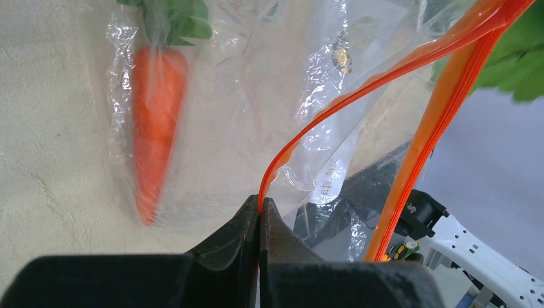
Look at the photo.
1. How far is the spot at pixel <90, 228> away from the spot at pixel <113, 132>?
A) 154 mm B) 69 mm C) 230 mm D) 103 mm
D
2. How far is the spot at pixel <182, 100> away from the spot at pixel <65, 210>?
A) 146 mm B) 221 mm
A
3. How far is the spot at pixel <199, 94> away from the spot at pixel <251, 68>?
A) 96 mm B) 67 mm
B
